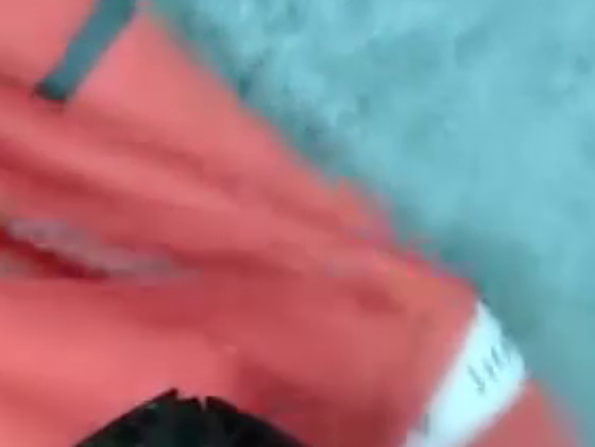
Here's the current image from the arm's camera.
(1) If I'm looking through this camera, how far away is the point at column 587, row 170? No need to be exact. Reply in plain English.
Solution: The camera sees the point at column 587, row 170 at a depth of 6 in.
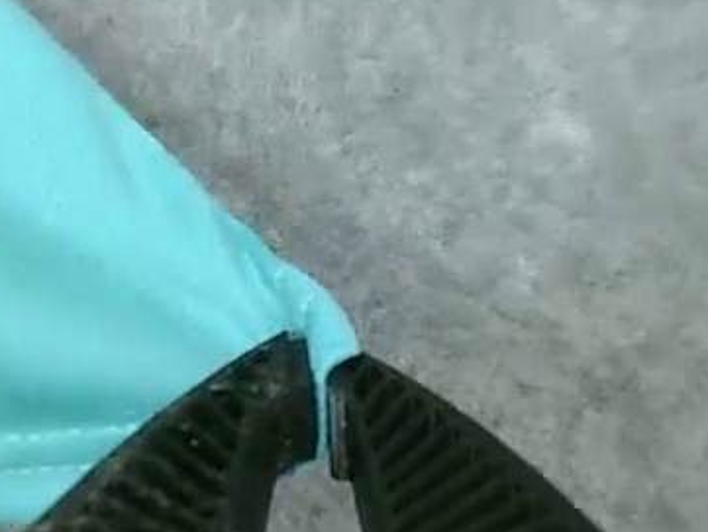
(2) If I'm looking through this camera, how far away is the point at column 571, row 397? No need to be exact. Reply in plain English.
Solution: The camera sees the point at column 571, row 397 at a depth of 7 in.
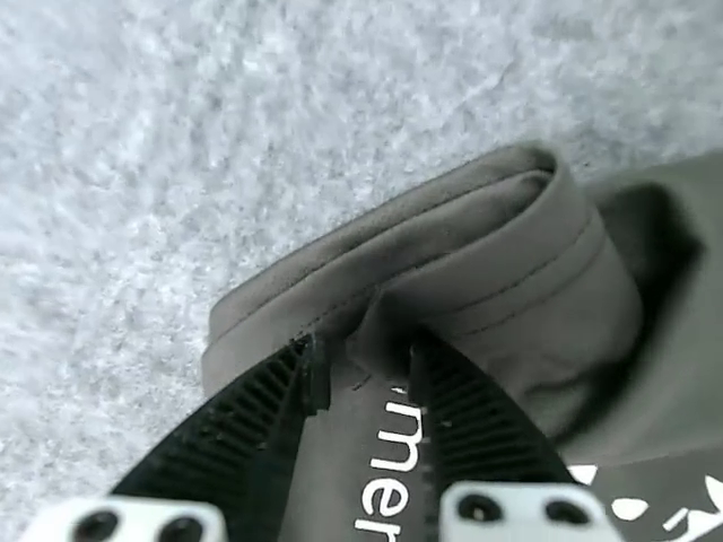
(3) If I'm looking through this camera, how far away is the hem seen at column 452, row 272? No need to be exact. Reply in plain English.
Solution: The camera sees the hem seen at column 452, row 272 at a depth of 5 in.
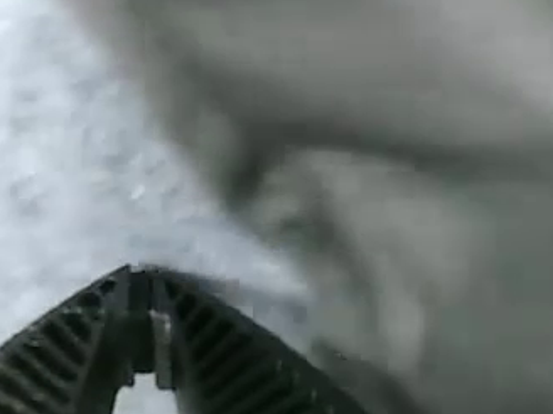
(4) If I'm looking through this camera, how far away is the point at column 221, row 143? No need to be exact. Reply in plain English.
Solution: The camera sees the point at column 221, row 143 at a depth of 4 in.
